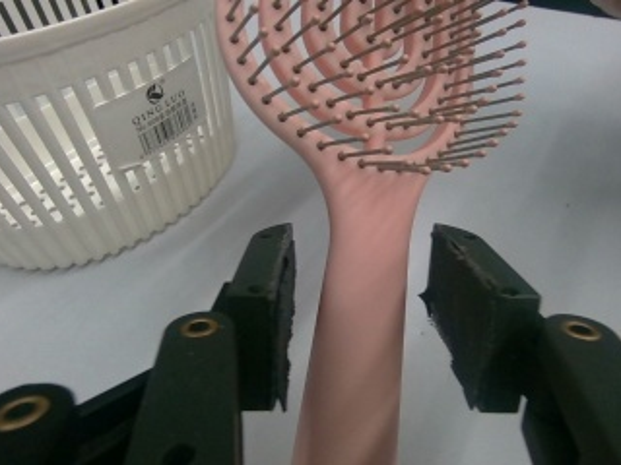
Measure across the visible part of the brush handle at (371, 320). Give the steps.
Physical span ≈ 1.7 cm
Edges: (319, 315), (402, 324)
Apparent span = √((402 − 319)² + (324 − 315)²) = 83 px
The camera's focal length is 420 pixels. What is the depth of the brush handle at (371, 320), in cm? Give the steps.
Distance from the camera = focal length × physical span ÷ apparent span = 420 × 1.7 ÷ 83 = 8.6 cm
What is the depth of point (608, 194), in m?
0.227
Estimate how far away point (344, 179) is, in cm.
8.7
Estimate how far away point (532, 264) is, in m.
0.195
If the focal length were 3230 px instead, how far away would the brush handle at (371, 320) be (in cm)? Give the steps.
Distance from the camera = focal length × physical span ÷ apparent span = 3230 × 1.7 ÷ 83 = 66.2 cm
